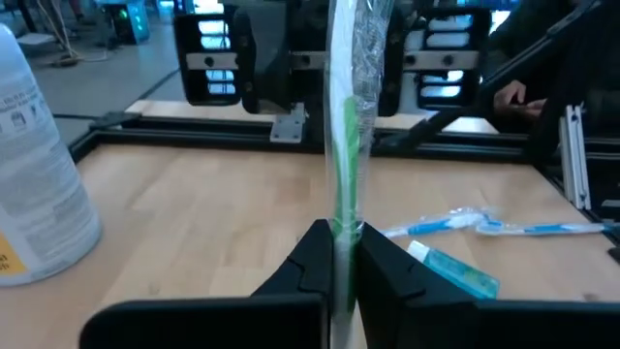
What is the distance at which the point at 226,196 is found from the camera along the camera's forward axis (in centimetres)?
41.7

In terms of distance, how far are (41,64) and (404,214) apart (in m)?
4.303

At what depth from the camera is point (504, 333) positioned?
0.036 m

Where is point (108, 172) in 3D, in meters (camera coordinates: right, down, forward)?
(-0.291, -0.008, 0.446)

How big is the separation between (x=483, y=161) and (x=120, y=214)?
54.1cm

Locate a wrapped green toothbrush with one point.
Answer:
(346, 145)

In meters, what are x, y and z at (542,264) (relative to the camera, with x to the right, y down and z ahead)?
(0.256, 0.096, 0.345)

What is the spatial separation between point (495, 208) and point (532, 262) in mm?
91

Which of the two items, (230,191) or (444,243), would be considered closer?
(444,243)

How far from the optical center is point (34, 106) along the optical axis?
25.0 cm

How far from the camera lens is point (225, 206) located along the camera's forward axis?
398 millimetres

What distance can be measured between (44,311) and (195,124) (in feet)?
1.119

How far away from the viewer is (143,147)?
1.656 ft

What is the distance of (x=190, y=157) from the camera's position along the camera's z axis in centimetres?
48.8

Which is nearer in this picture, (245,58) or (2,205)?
(245,58)

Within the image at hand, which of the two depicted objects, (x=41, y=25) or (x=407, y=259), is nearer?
(x=407, y=259)

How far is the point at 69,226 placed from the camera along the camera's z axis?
297mm

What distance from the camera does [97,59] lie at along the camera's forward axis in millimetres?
3460
